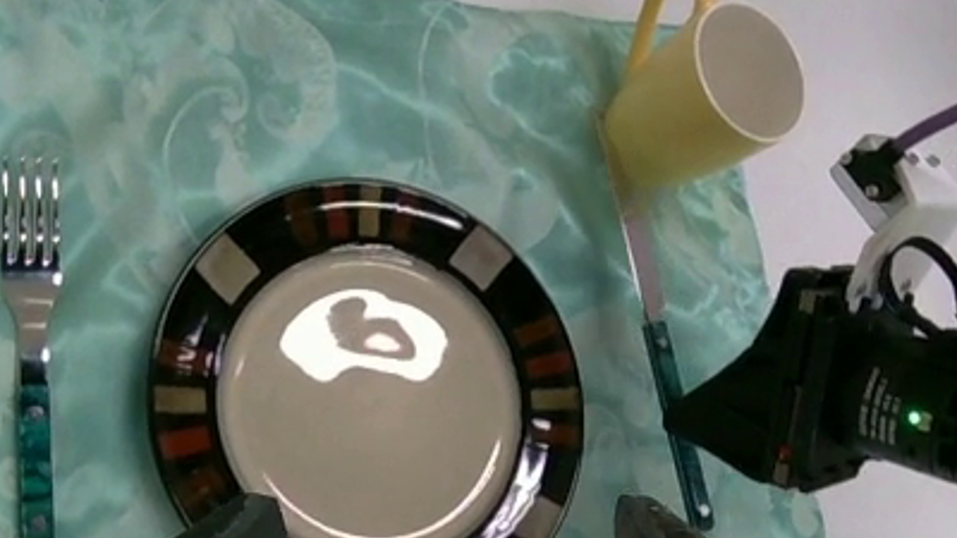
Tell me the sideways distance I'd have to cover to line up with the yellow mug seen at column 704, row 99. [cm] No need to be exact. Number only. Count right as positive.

12

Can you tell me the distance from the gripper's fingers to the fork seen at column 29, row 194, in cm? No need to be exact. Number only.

34

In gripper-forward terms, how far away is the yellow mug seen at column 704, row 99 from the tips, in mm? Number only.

347

